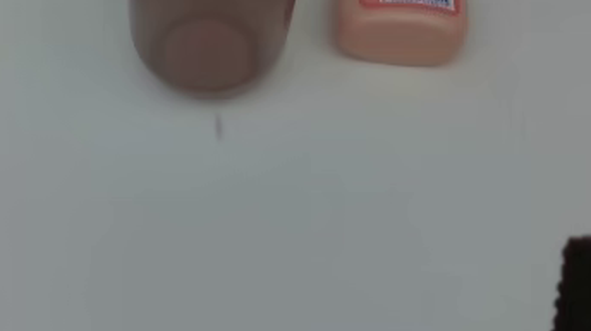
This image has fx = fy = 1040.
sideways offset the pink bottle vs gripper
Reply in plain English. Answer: The left/right displacement of the pink bottle relative to the tool tip is 75 mm right.
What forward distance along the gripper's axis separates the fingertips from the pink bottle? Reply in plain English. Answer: The approach depth from the fingertips to the pink bottle is about 280 mm.
